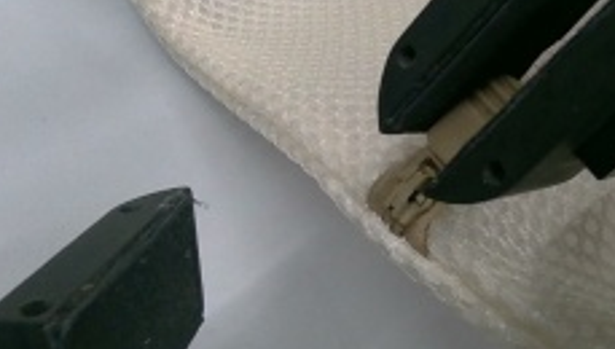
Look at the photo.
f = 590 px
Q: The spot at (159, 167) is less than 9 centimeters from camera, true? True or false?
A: False.
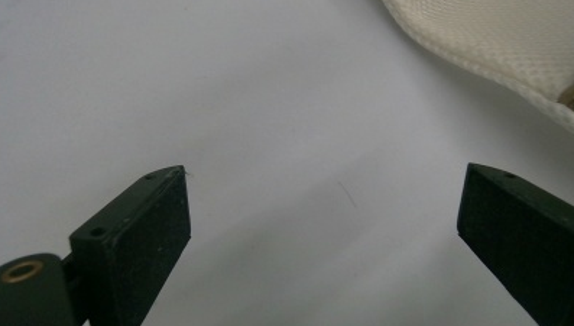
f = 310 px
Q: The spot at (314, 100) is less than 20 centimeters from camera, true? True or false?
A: True.
